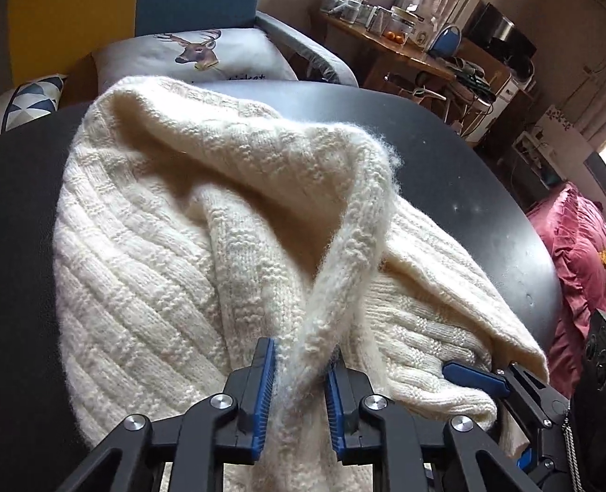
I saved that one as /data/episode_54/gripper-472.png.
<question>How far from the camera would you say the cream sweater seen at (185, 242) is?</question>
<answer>approximately 15.6 cm</answer>
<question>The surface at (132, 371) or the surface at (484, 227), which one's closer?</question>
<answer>the surface at (132, 371)</answer>
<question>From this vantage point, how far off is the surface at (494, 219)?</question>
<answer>approximately 38.9 cm</answer>
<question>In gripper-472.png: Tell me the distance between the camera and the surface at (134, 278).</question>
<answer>approximately 13.0 cm</answer>
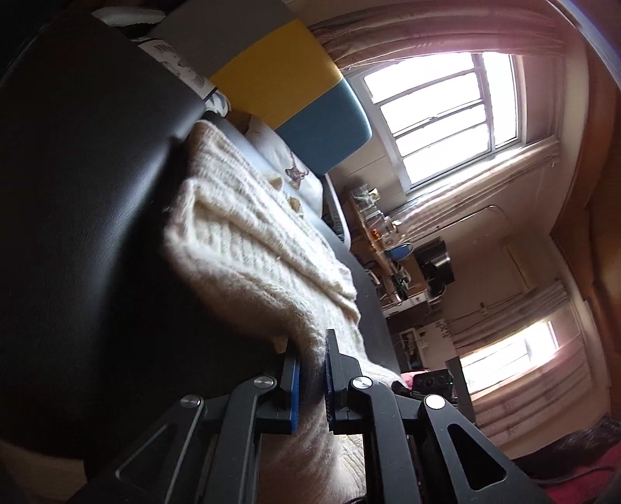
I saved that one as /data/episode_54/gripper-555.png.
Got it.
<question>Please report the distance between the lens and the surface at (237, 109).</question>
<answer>approximately 77.2 cm</answer>
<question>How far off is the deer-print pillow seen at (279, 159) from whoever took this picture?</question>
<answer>approximately 83.3 cm</answer>
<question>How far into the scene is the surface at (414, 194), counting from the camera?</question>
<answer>approximately 183.0 cm</answer>
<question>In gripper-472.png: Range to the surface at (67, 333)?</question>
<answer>approximately 11.0 cm</answer>
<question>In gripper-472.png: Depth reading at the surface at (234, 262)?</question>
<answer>approximately 14.6 cm</answer>
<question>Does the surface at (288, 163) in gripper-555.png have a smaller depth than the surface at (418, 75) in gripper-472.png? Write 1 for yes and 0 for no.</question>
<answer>1</answer>
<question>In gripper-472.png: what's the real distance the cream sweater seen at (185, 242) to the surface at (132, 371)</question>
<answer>approximately 7.8 cm</answer>
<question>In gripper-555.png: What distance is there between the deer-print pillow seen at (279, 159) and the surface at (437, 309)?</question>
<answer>approximately 286.3 cm</answer>
